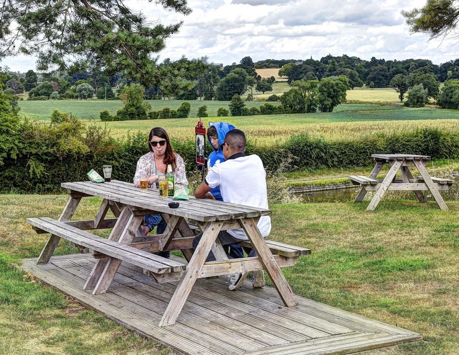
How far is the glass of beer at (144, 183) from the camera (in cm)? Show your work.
Opposite edges: (144, 176), (144, 189)
True size ≈ 13.4 cm
Size in pixels = 189 − 176 = 13 px
Focal length ≈ 590 px
Distance = focal length × true size ÷ size in pixels = 590 × 13.4 ÷ 13 = 608.2 cm
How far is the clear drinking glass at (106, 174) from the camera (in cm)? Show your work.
Opposite edges: (107, 164), (107, 182)
True size ≈ 19.4 cm
Size in pixels = 182 − 164 = 18 px
Distance = focal length × true size ÷ size in pixels = 590 × 19.4 ÷ 18 = 635.9 cm
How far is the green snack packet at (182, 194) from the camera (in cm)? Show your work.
Opposite edges: (172, 198), (189, 197)
True size ≈ 14.7 cm
Size in pixels = √((189 − 172)² + (198 − 197)²) = 17 px
Distance = focal length × true size ÷ size in pixels = 590 × 14.7 ÷ 17 = 510.2 cm
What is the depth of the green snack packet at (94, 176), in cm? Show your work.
Opposite edges: (89, 170), (103, 182)
True size ≈ 20.3 cm
Size in pixels = √((103 − 89)² + (182 − 170)²) = 18 px
Distance = focal length × true size ÷ size in pixels = 590 × 20.3 ÷ 18 = 665.4 cm
